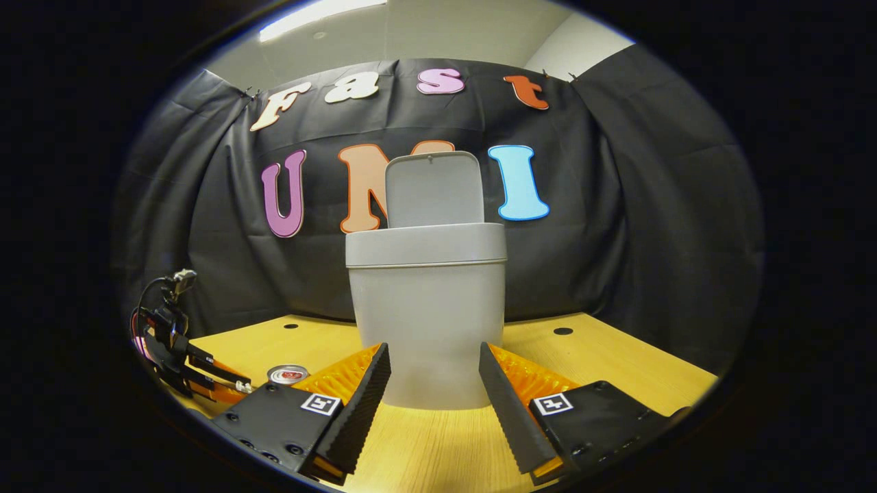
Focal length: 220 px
A ruler laid along the white lid at pixel (442, 244) would read about 183 millimeters.
